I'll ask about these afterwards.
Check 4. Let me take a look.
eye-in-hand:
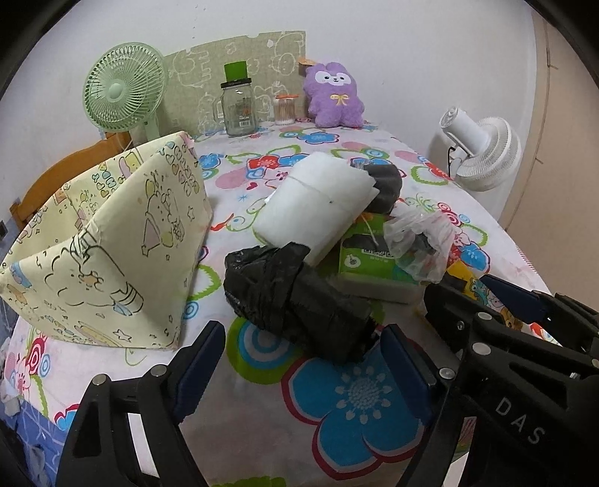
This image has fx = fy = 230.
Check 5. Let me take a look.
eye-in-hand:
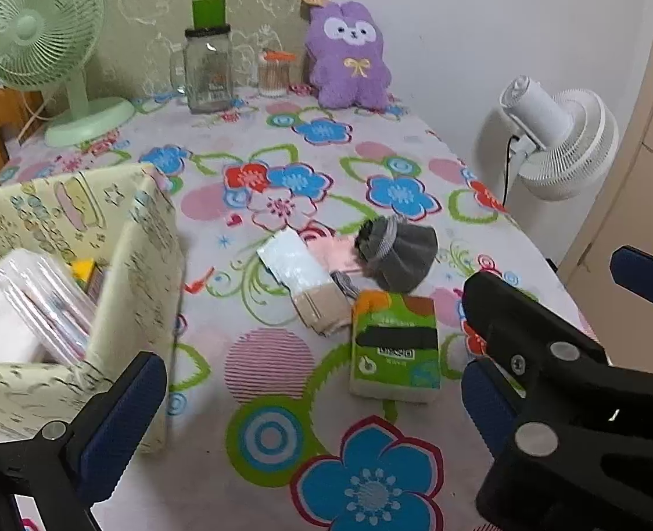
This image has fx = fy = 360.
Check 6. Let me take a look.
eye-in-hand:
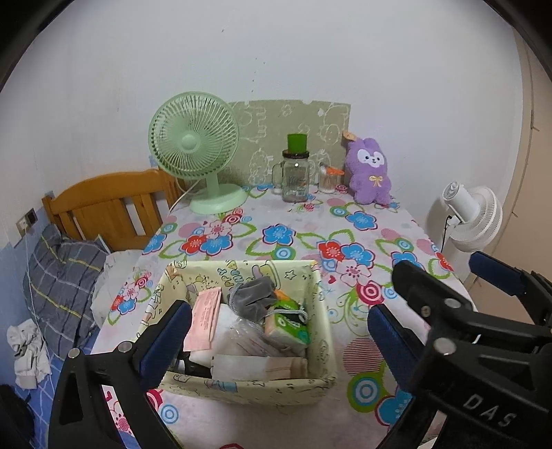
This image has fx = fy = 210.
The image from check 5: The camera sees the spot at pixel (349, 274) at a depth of 281mm.
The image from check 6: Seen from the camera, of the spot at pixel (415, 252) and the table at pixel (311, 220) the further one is the table at pixel (311, 220).
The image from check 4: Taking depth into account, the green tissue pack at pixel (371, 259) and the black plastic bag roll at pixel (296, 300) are 59mm apart.
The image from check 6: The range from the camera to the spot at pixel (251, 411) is 189mm.
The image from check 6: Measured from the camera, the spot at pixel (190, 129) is 372mm away.
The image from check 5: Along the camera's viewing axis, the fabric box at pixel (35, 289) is 157mm out.
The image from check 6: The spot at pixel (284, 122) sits 576mm from the camera.
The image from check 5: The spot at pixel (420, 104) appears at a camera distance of 718mm.
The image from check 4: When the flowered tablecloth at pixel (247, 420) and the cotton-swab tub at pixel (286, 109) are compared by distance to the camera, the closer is the flowered tablecloth.
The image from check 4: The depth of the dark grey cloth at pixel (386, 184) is 187mm.
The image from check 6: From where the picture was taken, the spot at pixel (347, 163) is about 592mm away.
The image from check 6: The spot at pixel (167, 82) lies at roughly 458mm from the camera.
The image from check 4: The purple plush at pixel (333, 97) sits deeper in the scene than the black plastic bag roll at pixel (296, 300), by 320mm.
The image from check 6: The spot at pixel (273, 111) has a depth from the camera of 554mm.
